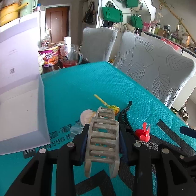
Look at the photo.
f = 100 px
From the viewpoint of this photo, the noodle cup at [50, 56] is 16.4 in away.
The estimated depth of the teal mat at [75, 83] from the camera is 12.4 in.
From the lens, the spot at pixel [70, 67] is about 15.4 in away.
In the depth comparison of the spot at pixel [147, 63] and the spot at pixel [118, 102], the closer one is the spot at pixel [118, 102].
